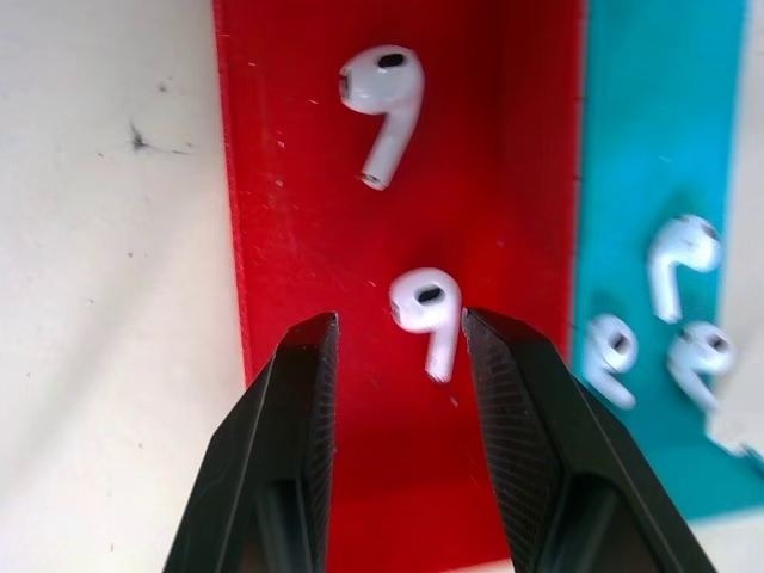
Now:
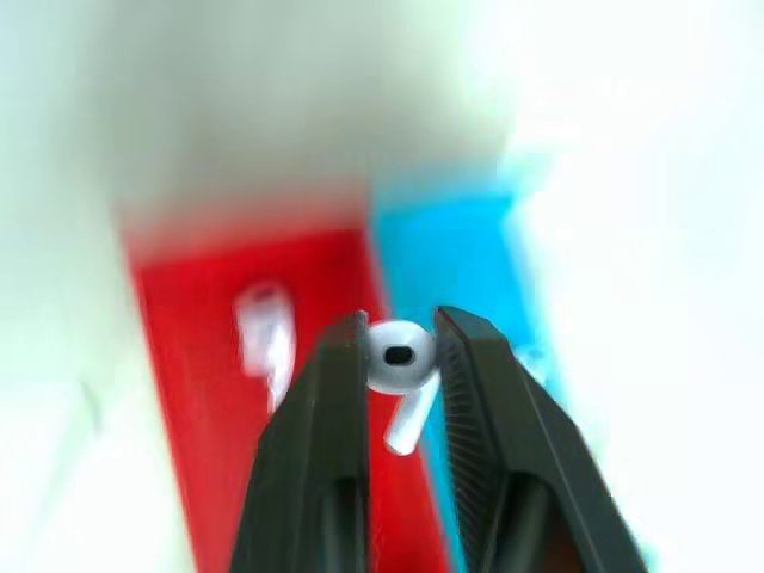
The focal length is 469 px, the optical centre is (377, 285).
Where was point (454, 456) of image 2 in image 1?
on the gripper
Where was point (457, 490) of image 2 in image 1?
on the gripper
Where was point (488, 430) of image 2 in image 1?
on the gripper
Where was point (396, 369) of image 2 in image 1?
moved
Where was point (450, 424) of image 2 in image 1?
on the gripper
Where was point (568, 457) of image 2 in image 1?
on the gripper
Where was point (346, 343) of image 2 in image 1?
on the gripper
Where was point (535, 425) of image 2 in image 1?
on the gripper
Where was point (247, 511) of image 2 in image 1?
on the gripper
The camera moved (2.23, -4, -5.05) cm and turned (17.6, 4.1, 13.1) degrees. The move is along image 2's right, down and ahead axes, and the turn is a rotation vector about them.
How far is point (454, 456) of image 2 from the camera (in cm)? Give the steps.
Same point in image 1: it moves with the camera, so can't triangulate
Depth by eye: about 7.6 cm
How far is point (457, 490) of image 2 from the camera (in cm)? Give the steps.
Same point in image 1: it moves with the camera, so can't triangulate
Depth by eye: about 7.4 cm
